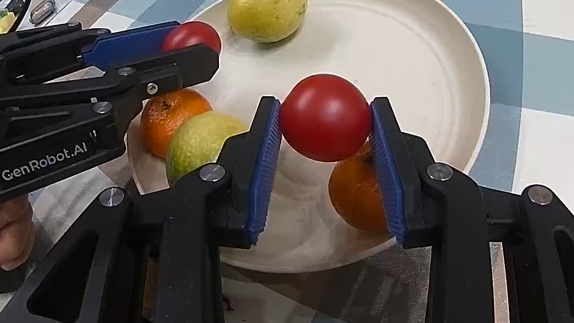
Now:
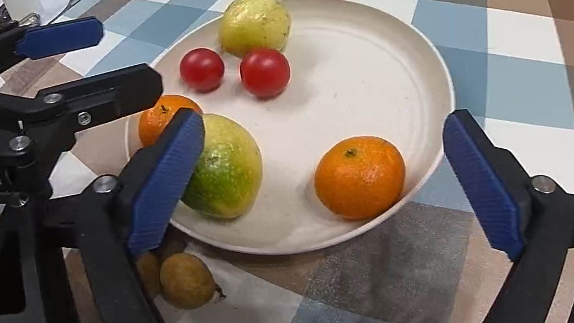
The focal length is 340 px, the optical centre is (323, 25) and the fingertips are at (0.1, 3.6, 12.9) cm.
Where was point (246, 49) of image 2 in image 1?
[257, 31]
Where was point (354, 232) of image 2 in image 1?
[377, 247]
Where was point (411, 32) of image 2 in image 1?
[439, 8]
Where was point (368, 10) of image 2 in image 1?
out of view
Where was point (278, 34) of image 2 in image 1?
[292, 13]
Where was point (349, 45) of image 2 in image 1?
[371, 23]
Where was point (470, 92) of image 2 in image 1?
[506, 77]
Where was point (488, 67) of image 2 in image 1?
[523, 48]
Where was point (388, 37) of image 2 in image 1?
[414, 14]
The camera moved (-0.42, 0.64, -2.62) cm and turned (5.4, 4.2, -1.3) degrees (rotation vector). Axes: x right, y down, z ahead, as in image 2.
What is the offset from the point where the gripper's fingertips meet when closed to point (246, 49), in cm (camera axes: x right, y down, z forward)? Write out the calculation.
Same point in image 1: (257, 31)
Lens distortion: small
With the camera's turn undone = (257, 31) rotated by (-5.4, -4.2, 1.3) degrees = (230, 62)
Parallax in x = 230 − 246 = -16 px
Pixels from centre = 230 − 323 = -93 px
Depth = (focal length × move right − pixels from centre × move ahead) / parallax = (340 × (-0.42) − (-93) × (-2.62)) / (-16) = (-142.8 − 243.66) / (-16) = -386.46 / (-16) = 24.2 cm
Right of the camera = (x − centre x) × depth / focal length = (246 − 323) × 24.2 / 340 = -5.5 cm
Down from the camera = (y − centre y) × depth / focal length = (49 − 25) × 24.2 / 340 = 1.7 cm
Offset = (right, down, depth) − fingertips = (-5.5, 1.7, 24.2) − (0.1, 3.6, 12.9) = (-5.6, -1.9, 11.3) cm
Between the fingers? no
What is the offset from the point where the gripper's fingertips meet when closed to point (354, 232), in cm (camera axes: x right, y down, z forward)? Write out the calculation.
Same point in image 1: (377, 247)
Lens distortion: too large to triangulate
Depth by eye ≈ 12.9 cm
Right of the camera ≈ 1.4 cm
Down from the camera ≈ 9.1 cm
Offset = (right, down, depth) − fingertips = (1.4, 9.1, 12.9) − (0.1, 3.6, 12.9) = (1.3, 5.5, 0.0) cm
Between the fingers? no
